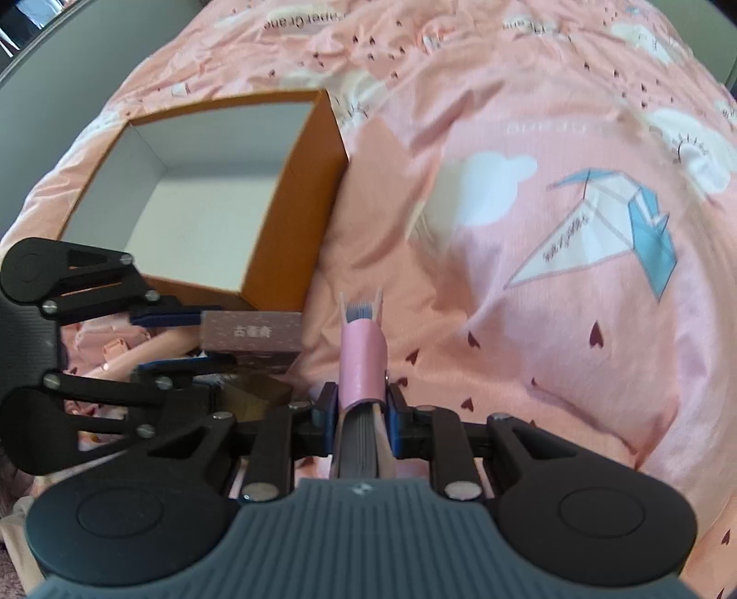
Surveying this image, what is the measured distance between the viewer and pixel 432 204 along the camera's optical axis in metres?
0.31

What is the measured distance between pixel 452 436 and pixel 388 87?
1.522 ft

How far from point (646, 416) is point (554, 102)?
0.33m

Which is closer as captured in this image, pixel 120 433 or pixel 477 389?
pixel 120 433

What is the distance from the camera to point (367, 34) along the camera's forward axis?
1.515ft

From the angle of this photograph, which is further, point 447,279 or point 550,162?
point 447,279

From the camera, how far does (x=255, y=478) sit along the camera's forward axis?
0.199 ft

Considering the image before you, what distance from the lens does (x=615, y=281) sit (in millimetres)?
173

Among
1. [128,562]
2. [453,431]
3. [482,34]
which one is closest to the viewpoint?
[128,562]

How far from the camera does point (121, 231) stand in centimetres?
38.9

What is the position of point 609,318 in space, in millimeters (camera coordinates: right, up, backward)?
(150, -5, -172)

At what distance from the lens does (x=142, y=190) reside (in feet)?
1.34

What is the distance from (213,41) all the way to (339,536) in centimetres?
90.6

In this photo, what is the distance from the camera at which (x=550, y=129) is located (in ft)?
0.84

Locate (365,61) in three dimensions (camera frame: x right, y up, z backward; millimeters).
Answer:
(2, 369, -416)

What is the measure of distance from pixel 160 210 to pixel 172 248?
81mm

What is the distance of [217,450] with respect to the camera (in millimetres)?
70
